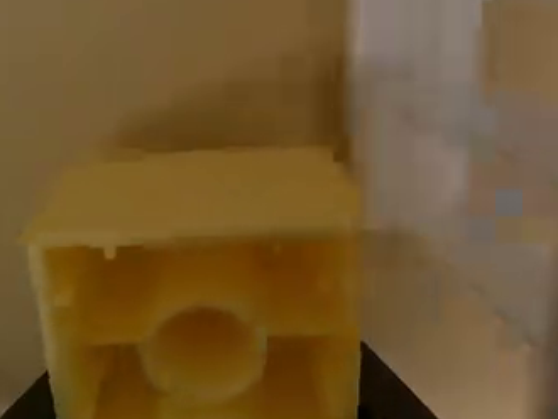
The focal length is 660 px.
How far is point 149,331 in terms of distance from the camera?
2.73 inches

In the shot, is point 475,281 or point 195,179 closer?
point 195,179

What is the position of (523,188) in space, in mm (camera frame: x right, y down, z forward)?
(32, -3, 90)

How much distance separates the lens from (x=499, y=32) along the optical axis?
3.26 inches

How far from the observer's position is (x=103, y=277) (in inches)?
2.87

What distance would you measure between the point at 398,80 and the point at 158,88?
0.029 metres

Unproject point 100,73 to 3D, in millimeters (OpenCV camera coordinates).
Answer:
(-21, -16, 76)

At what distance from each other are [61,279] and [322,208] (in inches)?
1.08

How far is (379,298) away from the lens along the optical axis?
0.096 meters

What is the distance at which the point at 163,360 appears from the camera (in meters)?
0.073

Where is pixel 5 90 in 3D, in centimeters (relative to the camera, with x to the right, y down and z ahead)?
(-3.3, -1.4, 7.5)

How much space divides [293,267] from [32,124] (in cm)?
3.6

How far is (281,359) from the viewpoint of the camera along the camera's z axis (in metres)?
0.079

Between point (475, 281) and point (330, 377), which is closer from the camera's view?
point (330, 377)

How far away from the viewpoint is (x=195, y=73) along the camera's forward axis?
78 millimetres

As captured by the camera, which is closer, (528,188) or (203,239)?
(203,239)

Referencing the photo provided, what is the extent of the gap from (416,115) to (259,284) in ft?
0.098

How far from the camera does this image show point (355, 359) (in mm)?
74

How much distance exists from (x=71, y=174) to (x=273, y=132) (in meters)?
0.025

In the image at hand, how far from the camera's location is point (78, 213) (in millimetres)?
67
